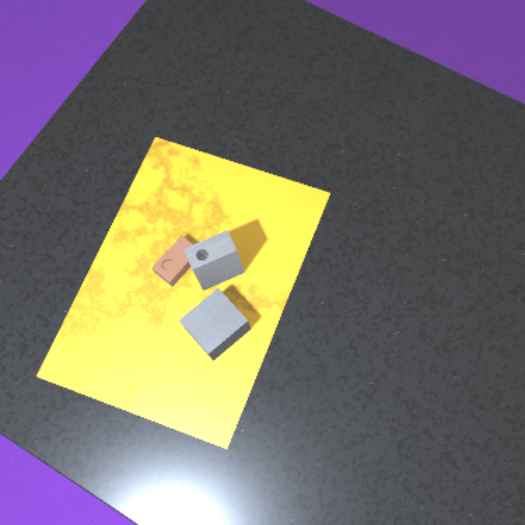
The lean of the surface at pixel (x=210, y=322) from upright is 90 degrees.
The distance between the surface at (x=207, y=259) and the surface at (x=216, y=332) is 0.095 meters.
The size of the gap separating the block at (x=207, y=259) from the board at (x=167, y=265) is 0.009 meters.
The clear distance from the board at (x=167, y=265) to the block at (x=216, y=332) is 0.059 meters.
